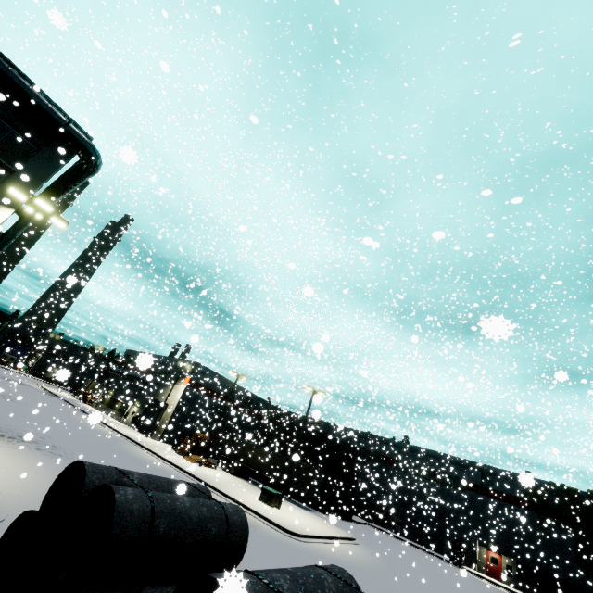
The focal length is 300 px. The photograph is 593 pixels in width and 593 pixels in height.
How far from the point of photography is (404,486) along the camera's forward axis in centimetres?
4034

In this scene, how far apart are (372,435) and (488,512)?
16.2 m

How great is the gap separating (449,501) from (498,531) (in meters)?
5.14

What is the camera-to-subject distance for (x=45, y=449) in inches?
655

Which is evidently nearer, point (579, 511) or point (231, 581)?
point (231, 581)

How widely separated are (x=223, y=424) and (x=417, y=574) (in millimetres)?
32293

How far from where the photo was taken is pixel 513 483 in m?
35.0

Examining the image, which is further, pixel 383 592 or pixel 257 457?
pixel 257 457

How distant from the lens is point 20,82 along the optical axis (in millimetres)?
13266

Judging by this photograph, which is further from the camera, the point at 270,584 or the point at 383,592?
the point at 383,592

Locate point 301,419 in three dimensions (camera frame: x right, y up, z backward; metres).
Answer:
(0.93, -22.32, -53.91)

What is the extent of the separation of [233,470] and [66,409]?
22.6 m

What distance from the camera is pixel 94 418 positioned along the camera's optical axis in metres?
2.34

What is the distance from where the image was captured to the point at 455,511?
119 feet

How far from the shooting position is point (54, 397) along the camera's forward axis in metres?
45.7

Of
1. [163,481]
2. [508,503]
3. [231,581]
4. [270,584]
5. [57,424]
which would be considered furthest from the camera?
[508,503]

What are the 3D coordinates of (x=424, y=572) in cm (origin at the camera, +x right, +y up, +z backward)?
(1006, -2160, -2323)

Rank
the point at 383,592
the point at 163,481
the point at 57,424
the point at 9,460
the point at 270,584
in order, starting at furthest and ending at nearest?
the point at 57,424
the point at 383,592
the point at 9,460
the point at 163,481
the point at 270,584

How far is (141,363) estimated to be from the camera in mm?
3195

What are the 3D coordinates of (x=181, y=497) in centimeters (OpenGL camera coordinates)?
(-158, -275, -407)

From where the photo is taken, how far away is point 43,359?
2800 inches

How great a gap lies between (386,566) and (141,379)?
4102cm

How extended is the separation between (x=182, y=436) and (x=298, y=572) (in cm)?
3895
